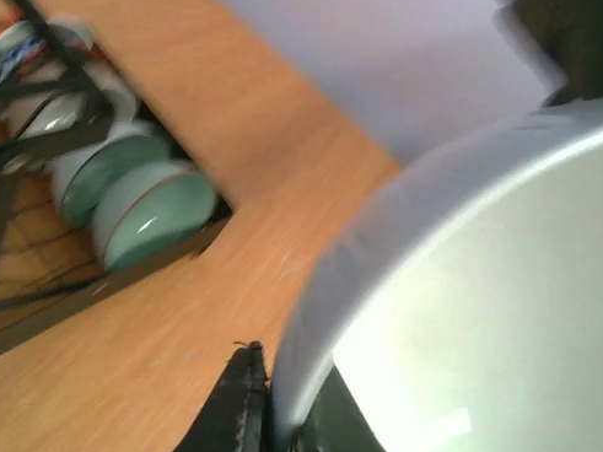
1. How far is the white bowl at column 502, row 319 from me, looking through this camera? Answer in a sentence.
I'd estimate 5.3 inches.
2. How far is the surface at column 579, row 200 from me, looking through this camera? Answer in a sentence.
I'd estimate 4.4 inches.
3. How far is the surface at column 369, row 187 from me, looking through this camera? Answer in a sentence.
I'd estimate 29.8 inches.
4. How far is the surface at column 246, row 208 from me, looking through this camera? Answer in a sentence.
I'd estimate 23.0 inches.
5. How far is the surface at column 451, row 123 from me, looking through this camera? Answer in a sentence.
I'd estimate 32.7 inches.
6. How far is the surface at column 35, row 143 from me, looking through this camera? Answer in a sentence.
I'd estimate 7.2 inches.
7. At what distance from the camera does the surface at column 290, row 202 appear? Tell me briefly.
25.0 inches or so.
8. What's the range from the camera to the surface at column 211, row 103? Answer in a sentence.
It's about 26.1 inches away.
